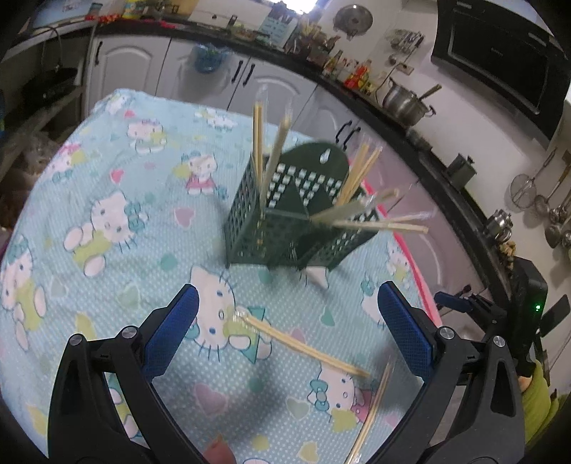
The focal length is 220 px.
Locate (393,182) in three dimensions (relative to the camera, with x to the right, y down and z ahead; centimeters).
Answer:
(37.1, -15.4, 68.2)

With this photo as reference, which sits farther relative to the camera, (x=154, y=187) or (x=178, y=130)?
(x=178, y=130)

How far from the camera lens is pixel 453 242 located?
0.483 meters

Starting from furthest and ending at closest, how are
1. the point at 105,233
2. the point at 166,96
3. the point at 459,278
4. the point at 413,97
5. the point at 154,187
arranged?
the point at 166,96
the point at 413,97
the point at 459,278
the point at 154,187
the point at 105,233

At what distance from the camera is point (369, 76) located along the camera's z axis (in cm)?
126.9

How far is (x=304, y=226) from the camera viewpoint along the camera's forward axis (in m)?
0.234

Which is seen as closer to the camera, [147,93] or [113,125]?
[113,125]

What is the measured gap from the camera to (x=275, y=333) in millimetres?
234

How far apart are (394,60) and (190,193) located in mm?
1749

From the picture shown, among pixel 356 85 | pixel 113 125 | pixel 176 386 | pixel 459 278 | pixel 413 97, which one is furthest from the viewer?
pixel 356 85

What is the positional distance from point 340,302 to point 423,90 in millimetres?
1470

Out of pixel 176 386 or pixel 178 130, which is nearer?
pixel 176 386

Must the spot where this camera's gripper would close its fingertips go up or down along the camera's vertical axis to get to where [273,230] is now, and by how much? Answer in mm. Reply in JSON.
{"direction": "up", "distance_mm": 32}

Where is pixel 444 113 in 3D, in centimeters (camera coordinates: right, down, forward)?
(94.0, -67.2, 91.2)

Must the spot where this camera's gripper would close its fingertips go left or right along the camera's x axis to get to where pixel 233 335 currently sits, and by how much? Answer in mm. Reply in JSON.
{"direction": "left", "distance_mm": 55}

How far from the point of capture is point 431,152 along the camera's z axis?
3.327ft

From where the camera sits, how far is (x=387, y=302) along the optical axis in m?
0.101

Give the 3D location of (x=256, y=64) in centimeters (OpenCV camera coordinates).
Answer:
(-14.1, -81.1, 87.1)

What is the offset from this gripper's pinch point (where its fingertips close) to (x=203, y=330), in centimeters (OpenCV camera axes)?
(-8.4, 7.2, 6.9)

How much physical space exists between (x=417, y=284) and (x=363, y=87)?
1379mm

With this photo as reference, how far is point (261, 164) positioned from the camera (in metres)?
0.234

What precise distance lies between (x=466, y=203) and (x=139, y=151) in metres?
1.249

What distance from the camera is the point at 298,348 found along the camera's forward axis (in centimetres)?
23.3

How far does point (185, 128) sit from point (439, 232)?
0.713m

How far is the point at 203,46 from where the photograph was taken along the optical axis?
657mm

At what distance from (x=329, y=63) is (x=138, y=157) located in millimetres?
1581

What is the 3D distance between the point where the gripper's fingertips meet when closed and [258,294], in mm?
141
